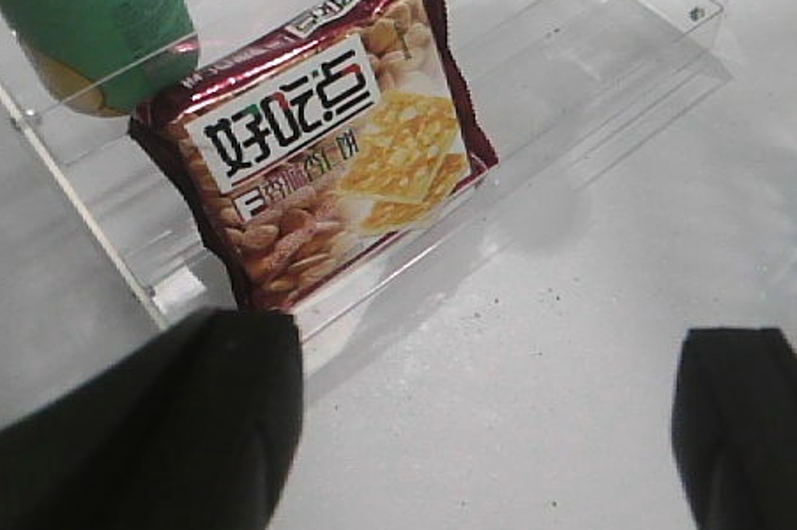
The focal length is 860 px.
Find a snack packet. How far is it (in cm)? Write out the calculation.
Location: (320, 142)
Edge pixels: (196, 218), (452, 59)
Apparent size = √((452 − 196)² + (218 − 59)²) = 301 px
Actual size ≈ 13.3 cm
Distance = focal length × actual size ÷ apparent size = 860 × 13.3 ÷ 301 = 38.0 cm
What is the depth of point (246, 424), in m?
0.089
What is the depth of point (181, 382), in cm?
9.5
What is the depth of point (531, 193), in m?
0.464
